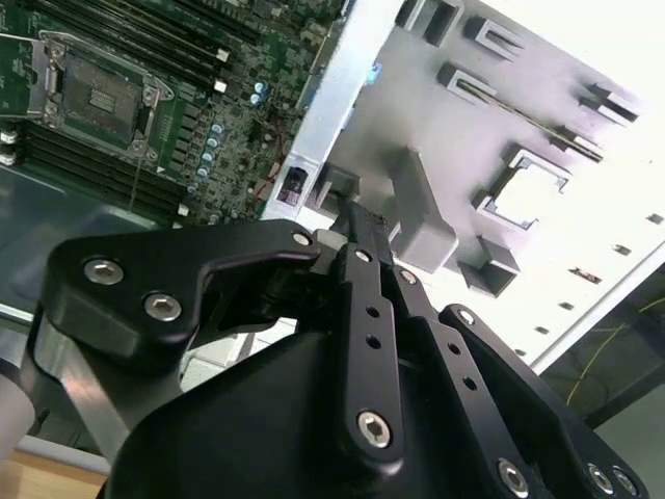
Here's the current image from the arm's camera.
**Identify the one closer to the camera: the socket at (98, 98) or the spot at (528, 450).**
the spot at (528, 450)

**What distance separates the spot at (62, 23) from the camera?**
12 inches

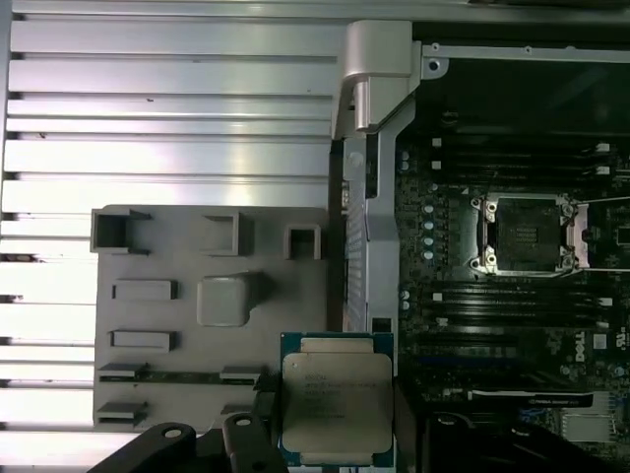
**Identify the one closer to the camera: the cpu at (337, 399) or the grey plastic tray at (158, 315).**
the cpu

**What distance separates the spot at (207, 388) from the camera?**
14 inches

